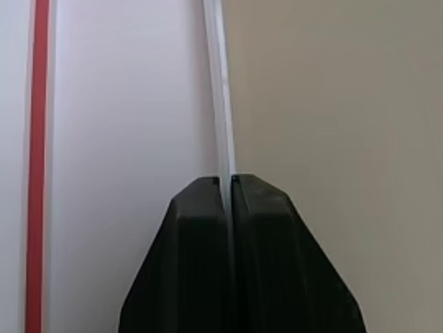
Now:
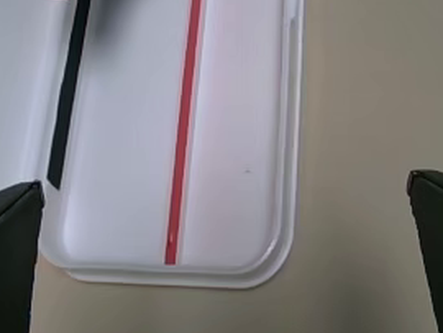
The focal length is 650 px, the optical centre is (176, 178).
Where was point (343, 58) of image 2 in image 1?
[285, 55]
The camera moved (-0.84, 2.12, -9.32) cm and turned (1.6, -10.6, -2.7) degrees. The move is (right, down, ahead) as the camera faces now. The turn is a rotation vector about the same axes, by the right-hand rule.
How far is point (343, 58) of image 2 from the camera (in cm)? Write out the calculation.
Match in image 1: (285, 55)
Lens distortion: small
With the camera's turn undone = (285, 55) rotated by (-1.6, 10.6, 2.7) degrees = (419, 76)
Shift in x = 419 − 343 = 76 px
Pixels from centre = 419 − 176 = 243 px
Depth = (focal length × move right − pixels from centre × move ahead) ÷ shift = (650 × (-0.84) − 243 × (-9.32)) ÷ 76 = (-546 − (-2264.76)) ÷ 76 = 1718.76 ÷ 76 = 22.6 cm
